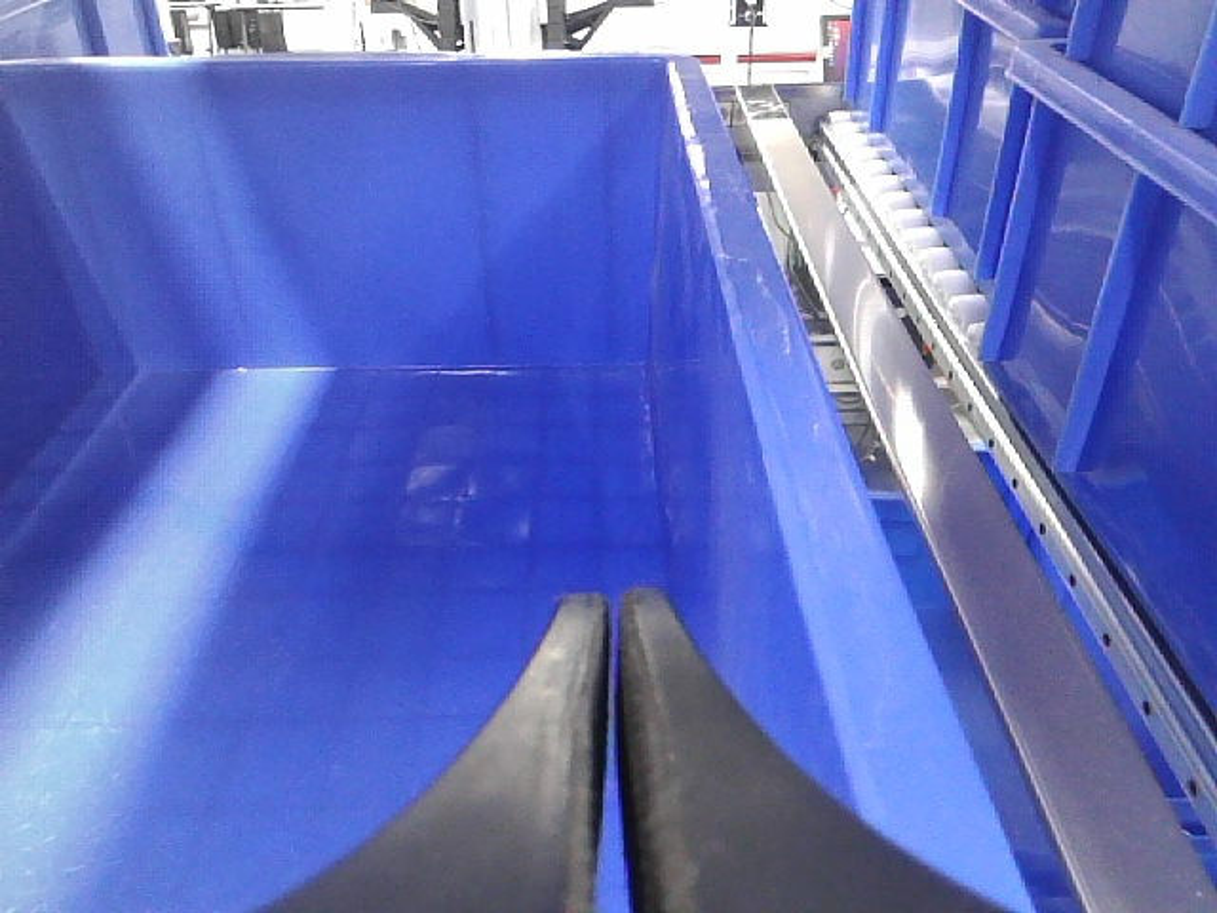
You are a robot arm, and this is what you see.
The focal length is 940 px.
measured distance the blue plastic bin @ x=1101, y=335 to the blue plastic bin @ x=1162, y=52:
0.113 m
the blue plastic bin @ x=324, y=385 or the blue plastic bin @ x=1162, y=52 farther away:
the blue plastic bin @ x=324, y=385
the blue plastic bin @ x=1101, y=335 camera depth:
0.404 m
